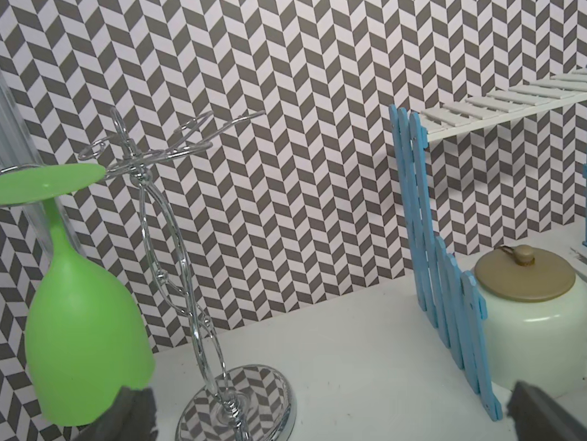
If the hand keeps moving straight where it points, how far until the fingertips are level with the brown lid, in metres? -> The brown lid is 0.253 m ahead.
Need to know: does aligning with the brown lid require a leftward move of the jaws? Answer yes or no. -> no
